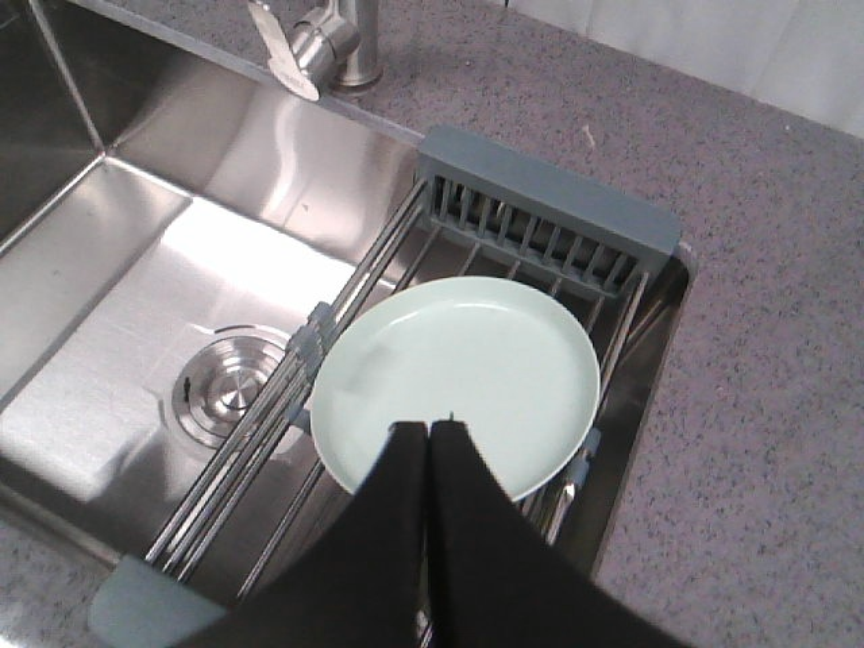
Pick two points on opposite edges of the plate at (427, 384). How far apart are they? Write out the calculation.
Real size ≈ 18.0 cm
Edge pixels: (317, 380), (598, 392)
Size in the image = √((598 - 317)² + (392 - 380)²) = 281 px
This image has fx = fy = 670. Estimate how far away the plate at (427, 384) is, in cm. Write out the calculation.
Distance from the camera = focal length · real size / size in the image = 670 · 18.0 / 281 = 42.9 cm
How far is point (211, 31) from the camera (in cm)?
53.8
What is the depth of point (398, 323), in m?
0.477
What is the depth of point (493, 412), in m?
0.423
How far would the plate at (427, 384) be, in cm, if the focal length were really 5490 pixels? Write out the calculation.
Distance from the camera = focal length · real size / size in the image = 5490 · 18.0 / 281 = 351.7 cm
